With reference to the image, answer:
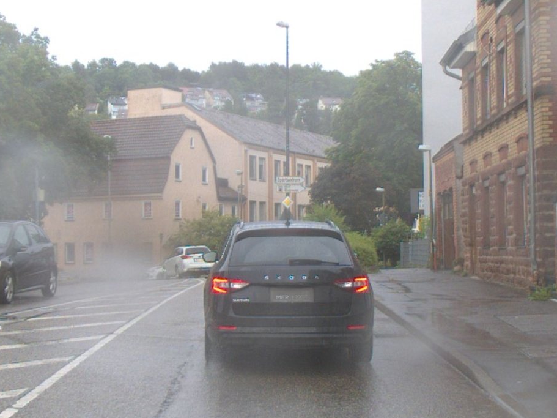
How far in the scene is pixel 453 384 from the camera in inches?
363

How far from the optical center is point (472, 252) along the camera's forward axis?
87.8 ft

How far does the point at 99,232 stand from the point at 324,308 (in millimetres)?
67406

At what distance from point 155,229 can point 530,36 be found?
2200 inches

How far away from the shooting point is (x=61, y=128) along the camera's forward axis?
1902 inches

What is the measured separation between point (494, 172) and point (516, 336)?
11841 mm

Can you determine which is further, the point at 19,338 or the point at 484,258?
the point at 484,258

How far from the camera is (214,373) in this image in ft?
31.9

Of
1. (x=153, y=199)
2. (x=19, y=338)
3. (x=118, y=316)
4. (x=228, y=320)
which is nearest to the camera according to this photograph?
(x=228, y=320)

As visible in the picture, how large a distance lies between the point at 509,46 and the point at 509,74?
572 millimetres

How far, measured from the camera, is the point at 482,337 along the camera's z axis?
12.0 metres

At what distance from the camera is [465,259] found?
29.0 metres

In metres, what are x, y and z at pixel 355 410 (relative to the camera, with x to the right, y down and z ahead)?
(0.65, 1.63, 8.41)

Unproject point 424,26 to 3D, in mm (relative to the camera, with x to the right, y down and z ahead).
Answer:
(6656, -7946, 45337)

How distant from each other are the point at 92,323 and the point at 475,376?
677cm

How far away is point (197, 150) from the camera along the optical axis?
3028 inches

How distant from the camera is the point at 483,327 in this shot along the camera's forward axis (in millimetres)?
13067

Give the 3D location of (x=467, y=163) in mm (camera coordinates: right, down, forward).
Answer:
(5207, -1190, 27529)

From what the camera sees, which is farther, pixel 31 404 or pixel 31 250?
pixel 31 250

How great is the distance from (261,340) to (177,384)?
883 millimetres

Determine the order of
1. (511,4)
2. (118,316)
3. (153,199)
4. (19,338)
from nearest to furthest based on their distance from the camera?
(19,338)
(118,316)
(511,4)
(153,199)

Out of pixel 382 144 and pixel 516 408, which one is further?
pixel 382 144

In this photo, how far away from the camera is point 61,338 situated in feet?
41.1
